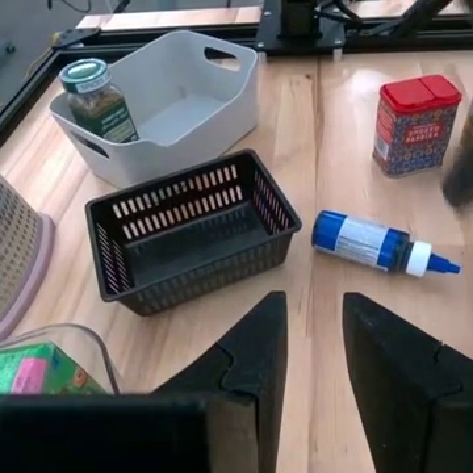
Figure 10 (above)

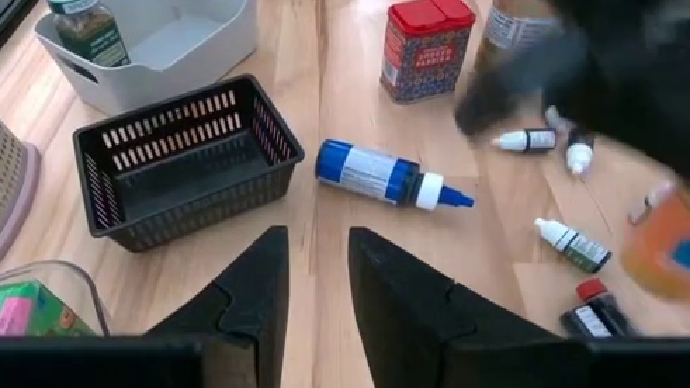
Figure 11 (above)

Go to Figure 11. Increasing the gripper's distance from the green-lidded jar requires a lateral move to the right.
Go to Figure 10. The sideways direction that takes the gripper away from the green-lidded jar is right.
